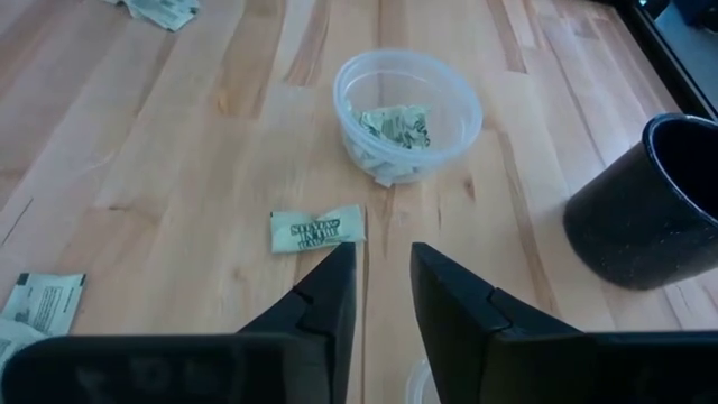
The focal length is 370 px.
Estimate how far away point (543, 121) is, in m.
0.352
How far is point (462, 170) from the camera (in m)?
0.299
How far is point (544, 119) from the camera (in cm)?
35.5
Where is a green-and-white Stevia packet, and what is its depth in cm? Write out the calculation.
Pixel: (303, 231)
Endpoints: (271, 232), (363, 225)
Size in pixels = sqrt((363 - 271)**2 + (232 - 225)**2) = 92 px
Physical size ~ 6.1 cm
Depth = focal length * physical size / size in pixels = 370 * 6.1 / 92 = 24.5 cm
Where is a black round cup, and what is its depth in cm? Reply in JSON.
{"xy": [642, 212], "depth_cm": 22.1}
